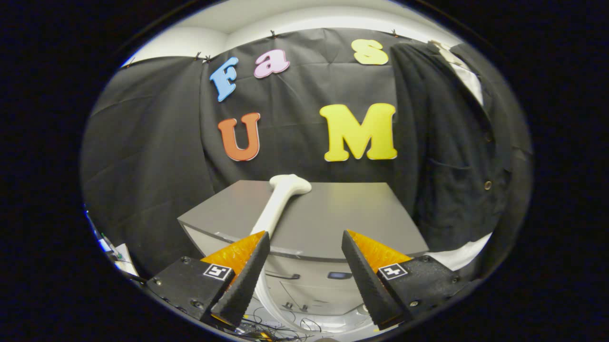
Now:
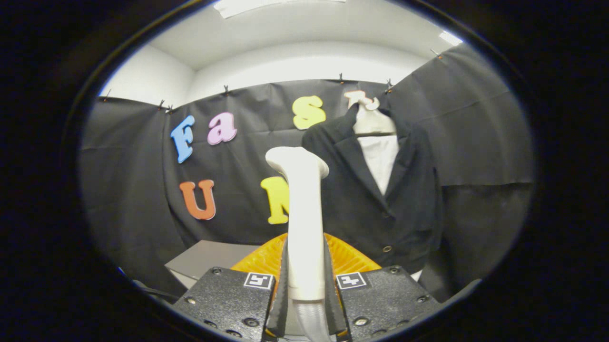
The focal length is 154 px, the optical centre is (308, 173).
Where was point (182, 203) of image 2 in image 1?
[220, 144]
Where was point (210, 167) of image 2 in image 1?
[257, 100]
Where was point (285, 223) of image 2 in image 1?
[345, 161]
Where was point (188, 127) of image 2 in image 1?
[231, 67]
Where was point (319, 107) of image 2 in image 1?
[380, 49]
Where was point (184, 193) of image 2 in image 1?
[223, 132]
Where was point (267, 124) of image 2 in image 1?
[324, 57]
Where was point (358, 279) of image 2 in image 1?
on the gripper
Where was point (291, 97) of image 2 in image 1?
[348, 38]
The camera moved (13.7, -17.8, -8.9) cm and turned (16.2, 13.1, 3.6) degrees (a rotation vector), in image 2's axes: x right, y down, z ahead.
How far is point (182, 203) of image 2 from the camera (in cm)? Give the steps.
In image 1: (220, 144)
Lens distortion: too large to triangulate
Depth by eye ≈ 73.7 cm
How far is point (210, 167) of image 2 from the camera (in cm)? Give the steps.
In image 1: (257, 100)
Lens distortion: too large to triangulate
Depth by eye ≈ 76.4 cm
